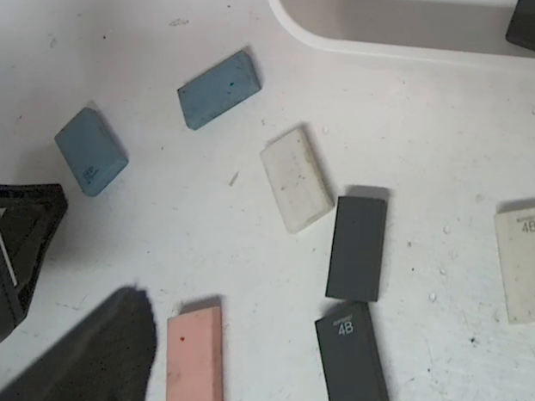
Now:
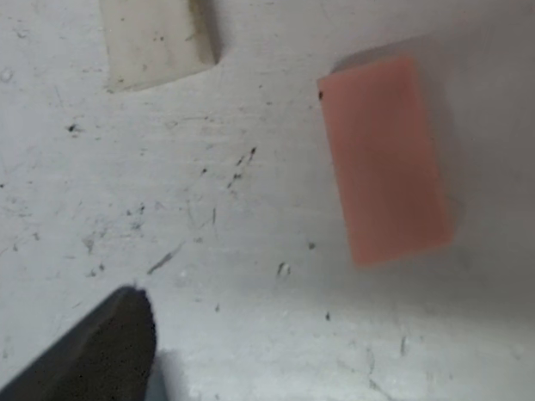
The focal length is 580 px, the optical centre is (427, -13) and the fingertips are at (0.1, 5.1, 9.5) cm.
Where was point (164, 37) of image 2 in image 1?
out of view
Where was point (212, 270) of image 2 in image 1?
out of view
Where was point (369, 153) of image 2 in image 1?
out of view
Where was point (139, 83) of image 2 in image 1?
[519, 320]
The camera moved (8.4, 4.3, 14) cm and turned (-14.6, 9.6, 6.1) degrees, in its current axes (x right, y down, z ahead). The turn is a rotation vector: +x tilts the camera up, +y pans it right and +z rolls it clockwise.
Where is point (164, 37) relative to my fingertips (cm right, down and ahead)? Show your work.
In image 1: out of view, so can't triangulate
Estimated depth: about 15.4 cm
Right of the camera = (x - centre x) * depth / focal length = (164 - 427) * 15.4 / 580 = -7.0 cm
Down from the camera = (y - centre y) * depth / focal length = (37 - (-13)) * 15.4 / 580 = 1.3 cm
From the fingertips = (right, down, depth) - fingertips = (-7.0, 1.3, 15.4) - (0.1, 5.1, 9.5) = (-7.1, -3.8, 5.9) cm
Is that point where the fingertips would close? no
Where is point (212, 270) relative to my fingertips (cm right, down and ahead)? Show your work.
In image 1: out of view, so can't triangulate
Estimated depth: about 15.2 cm
Right of the camera: about -5.7 cm
Down from the camera: about 6.9 cm
From the fingertips = (right, down, depth) - fingertips = (-5.7, 6.9, 15.2) - (0.1, 5.1, 9.5) = (-5.8, 1.8, 5.7) cm
Is that point where the fingertips would close? no
